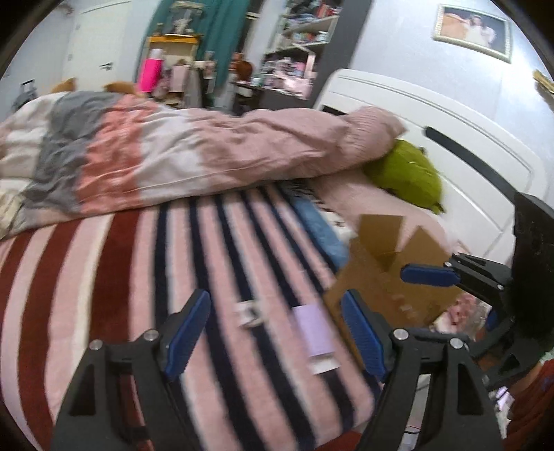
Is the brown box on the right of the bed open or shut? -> The brown box is open.
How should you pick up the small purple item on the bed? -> Grip its sides gently.
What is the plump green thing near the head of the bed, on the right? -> It looks like a green cushion.
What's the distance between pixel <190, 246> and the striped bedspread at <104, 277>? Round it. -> roughly 17 cm
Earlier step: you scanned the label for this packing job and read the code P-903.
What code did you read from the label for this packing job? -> The code I read was P-903.
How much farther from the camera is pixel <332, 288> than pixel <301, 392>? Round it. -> roughly 11 cm
